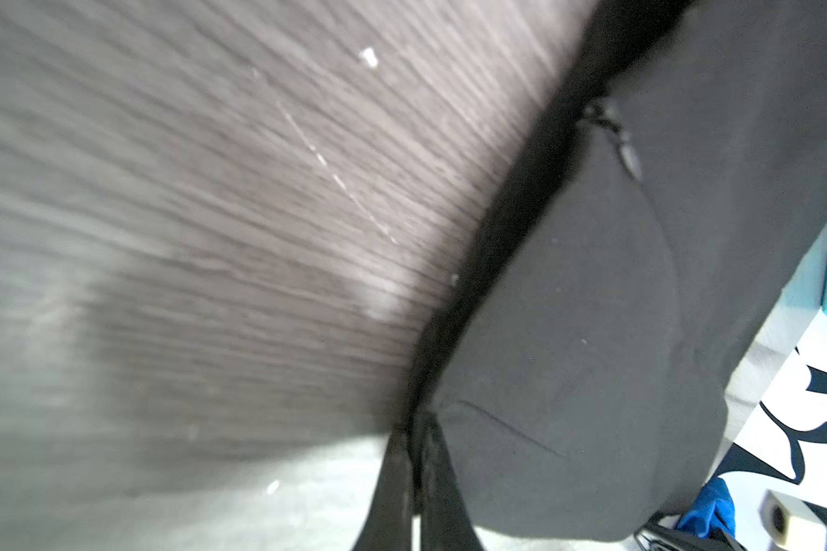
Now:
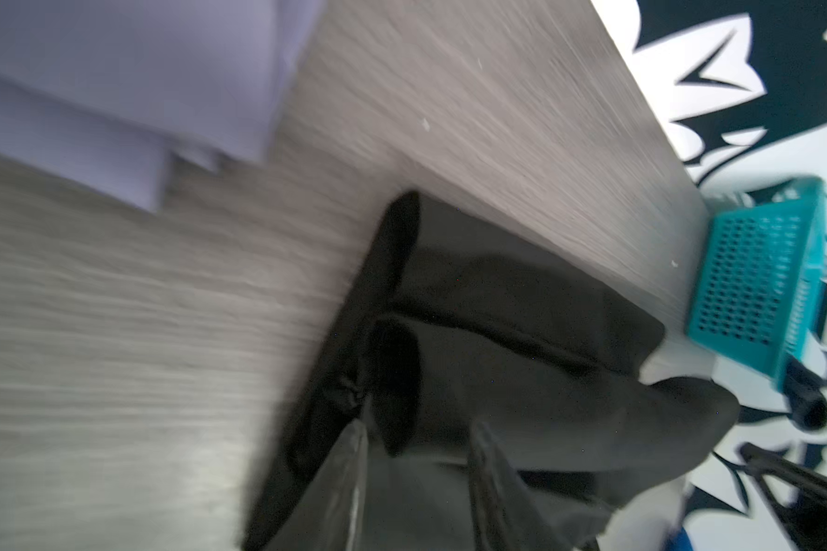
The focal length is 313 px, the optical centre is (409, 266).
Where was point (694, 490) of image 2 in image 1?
[737, 448]
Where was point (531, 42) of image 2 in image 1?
out of view
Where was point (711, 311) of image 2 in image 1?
out of view
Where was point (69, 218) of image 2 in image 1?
out of view
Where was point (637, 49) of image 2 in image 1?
out of view
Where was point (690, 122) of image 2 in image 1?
out of view
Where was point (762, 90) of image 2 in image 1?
out of view
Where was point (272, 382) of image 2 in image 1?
out of view
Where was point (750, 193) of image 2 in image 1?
out of view
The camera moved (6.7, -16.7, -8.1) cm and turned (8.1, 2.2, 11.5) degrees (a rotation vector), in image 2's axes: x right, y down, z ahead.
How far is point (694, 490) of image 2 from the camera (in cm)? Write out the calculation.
Match in image 1: (737, 448)
Lens distortion: small, but non-square pixels can throw off triangulation
Estimated depth: about 66.6 cm
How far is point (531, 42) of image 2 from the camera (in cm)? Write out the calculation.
Match in image 1: out of view, so can't triangulate
Estimated depth: about 21.5 cm
